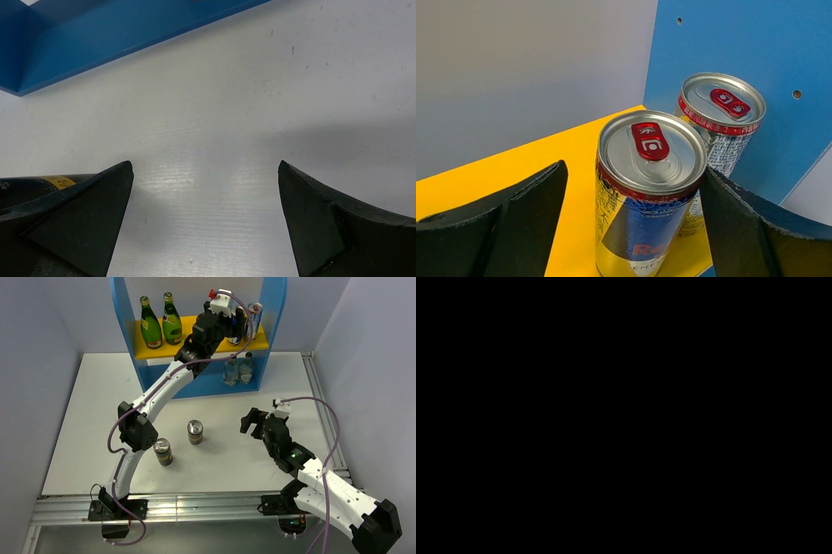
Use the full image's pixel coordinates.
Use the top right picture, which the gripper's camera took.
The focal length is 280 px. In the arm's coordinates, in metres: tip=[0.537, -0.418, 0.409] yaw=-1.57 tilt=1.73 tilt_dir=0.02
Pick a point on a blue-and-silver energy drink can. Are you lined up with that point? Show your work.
Blue-and-silver energy drink can: pixel (645, 208)
Going straight down, the gripper lands at: (632, 170)
Error right in the image ≈ 0.005 m
Error up in the image ≈ -0.031 m
Image right, in the arm's axes = (cos(yaw), sin(yaw)) = (cos(-1.57), sin(-1.57)) = (0.001, -1.000)
Image up, in the arm's axes = (-sin(yaw), cos(yaw)) = (1.000, 0.001)
Move = error right × image right + error up × image up = 0.005 × (0.001, -1.000) + (-0.031) × (1.000, 0.001) = (-0.031, -0.005) m
Goal = tip + move = (0.537, -0.418) + (-0.031, -0.005) = (0.506, -0.423) m
Distance to move = √((-0.031)² + (-0.005)²) = 0.031 m
Lined up (within 0.02 m)? 0.031 ≥ 0.02, so no
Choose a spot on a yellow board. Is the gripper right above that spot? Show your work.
Yellow board: pixel (523, 171)
Going straight down, the gripper lands at: (632, 170)
Error right in the image ≈ -0.097 m
Error up in the image ≈ 0.077 m
Image right, in the arm's axes = (cos(yaw), sin(yaw)) = (cos(-1.57), sin(-1.57)) = (0.001, -1.000)
Image up, in the arm's axes = (-sin(yaw), cos(yaw)) = (1.000, 0.001)
Move = error right × image right + error up × image up = -0.097 × (0.001, -1.000) + 0.077 × (1.000, 0.001) = (0.077, 0.097) m
Goal = tip + move = (0.537, -0.418) + (0.077, 0.097) = (0.614, -0.321) m
Distance to move = √(0.077² + 0.097²) = 0.124 m
Lined up (within 0.02 m)? 0.124 ≥ 0.02, so no
